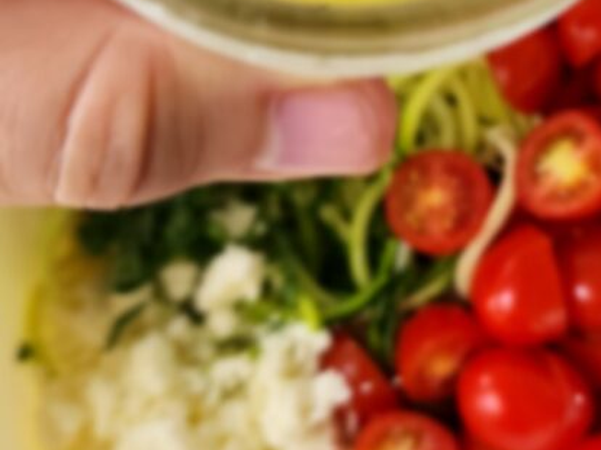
The physical width of the halved cherry tomato at column 521, row 289 comes out to 24 millimetres.
The z-distance from the camera to the halved cherry tomato at column 521, row 289 is 438 millimetres.
